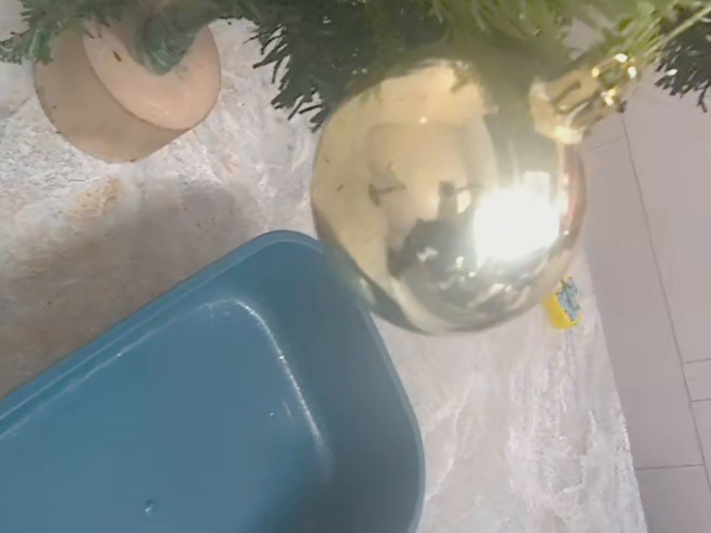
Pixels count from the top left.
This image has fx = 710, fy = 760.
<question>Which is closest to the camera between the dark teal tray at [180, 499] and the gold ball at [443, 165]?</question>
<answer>gold ball</answer>
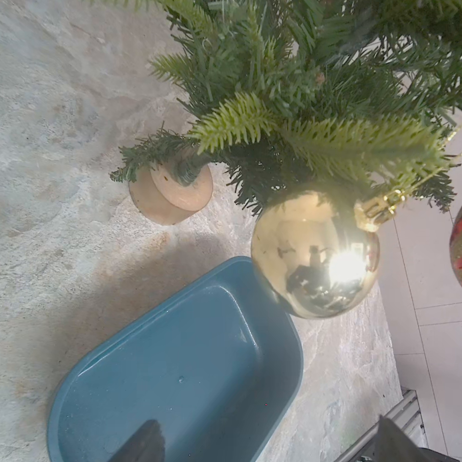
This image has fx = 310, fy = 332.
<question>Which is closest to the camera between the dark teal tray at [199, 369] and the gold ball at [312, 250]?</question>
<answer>gold ball</answer>
